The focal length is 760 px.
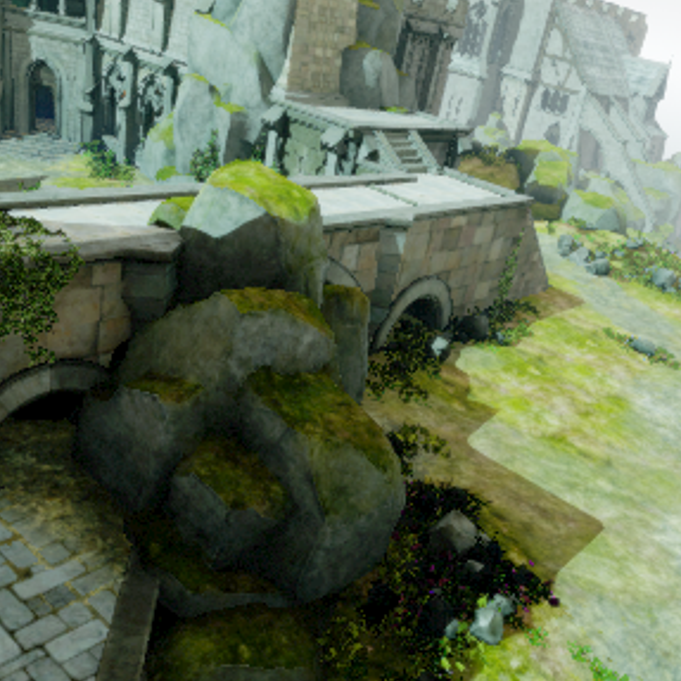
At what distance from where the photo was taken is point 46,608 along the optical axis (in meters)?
13.7

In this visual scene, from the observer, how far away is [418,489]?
1902 cm

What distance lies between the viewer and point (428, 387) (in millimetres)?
24656

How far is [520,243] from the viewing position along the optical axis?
3262 centimetres

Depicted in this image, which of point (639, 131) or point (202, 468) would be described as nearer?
point (202, 468)

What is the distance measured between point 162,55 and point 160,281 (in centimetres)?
2370

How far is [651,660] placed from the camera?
1529 cm

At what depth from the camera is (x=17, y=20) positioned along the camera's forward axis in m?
40.9

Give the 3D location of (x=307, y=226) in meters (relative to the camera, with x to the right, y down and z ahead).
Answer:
(-0.75, -2.56, 17.93)

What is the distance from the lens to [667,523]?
65.0 feet

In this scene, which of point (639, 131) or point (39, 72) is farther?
point (639, 131)

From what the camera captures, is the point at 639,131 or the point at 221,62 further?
the point at 639,131

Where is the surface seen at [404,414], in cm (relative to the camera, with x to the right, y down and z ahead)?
(195, 230, 2274)

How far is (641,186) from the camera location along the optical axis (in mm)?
67839

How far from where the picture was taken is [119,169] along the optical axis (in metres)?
39.0

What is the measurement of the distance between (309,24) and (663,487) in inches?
928

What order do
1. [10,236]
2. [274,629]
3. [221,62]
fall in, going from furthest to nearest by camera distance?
[221,62] → [10,236] → [274,629]

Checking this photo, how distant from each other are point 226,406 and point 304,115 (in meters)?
19.6

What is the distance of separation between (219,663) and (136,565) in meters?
2.76

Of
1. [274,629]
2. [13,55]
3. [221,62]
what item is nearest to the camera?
[274,629]

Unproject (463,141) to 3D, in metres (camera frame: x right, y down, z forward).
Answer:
(5.82, -9.17, 36.43)

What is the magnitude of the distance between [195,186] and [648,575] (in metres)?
16.2

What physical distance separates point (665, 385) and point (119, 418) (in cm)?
2101
